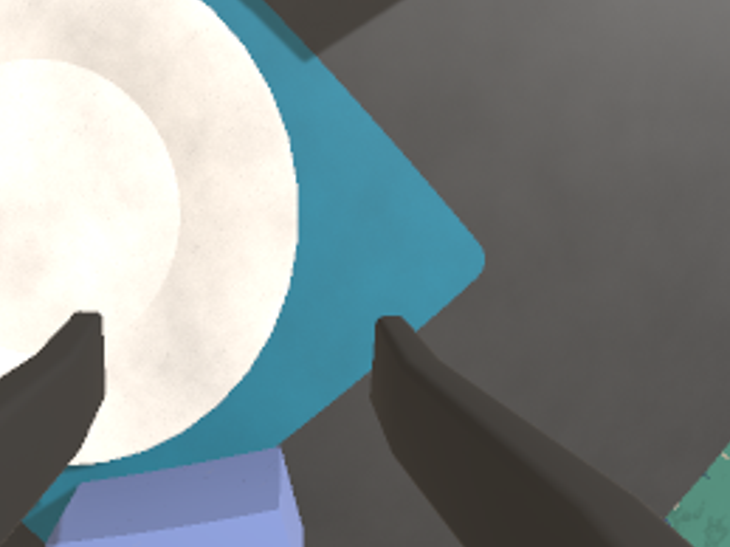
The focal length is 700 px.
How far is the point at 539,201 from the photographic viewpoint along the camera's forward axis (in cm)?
30.6

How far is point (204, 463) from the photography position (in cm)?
30.8

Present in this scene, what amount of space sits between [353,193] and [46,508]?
214mm

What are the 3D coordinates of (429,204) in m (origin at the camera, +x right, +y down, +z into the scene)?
(0.028, -0.029, 0.298)

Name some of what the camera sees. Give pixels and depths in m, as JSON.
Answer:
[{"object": "block", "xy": [181, 542], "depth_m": 0.257}, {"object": "plate", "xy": [52, 187], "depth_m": 0.273}]

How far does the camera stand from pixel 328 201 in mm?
293

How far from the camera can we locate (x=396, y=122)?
29.2 cm

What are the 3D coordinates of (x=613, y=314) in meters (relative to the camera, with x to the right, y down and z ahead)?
(0.119, 0.021, 0.322)

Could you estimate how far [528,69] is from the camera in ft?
0.964

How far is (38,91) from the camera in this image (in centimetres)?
26.4

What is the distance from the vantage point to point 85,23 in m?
0.255

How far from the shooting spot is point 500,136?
298 millimetres
